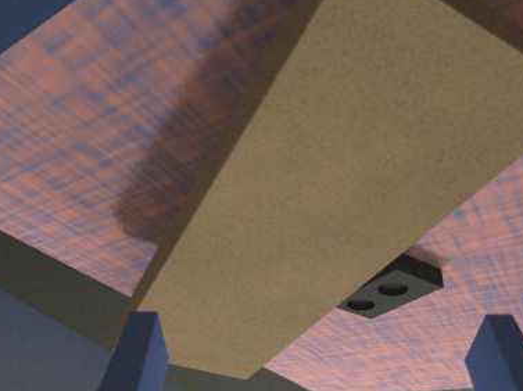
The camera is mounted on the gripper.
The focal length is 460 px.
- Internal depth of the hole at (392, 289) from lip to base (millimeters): 4
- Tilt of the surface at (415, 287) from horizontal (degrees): 1
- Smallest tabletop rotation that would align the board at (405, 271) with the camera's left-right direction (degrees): 61
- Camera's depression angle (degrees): 36
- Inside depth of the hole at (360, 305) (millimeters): 5
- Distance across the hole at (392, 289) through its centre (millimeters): 19
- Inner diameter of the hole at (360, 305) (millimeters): 19
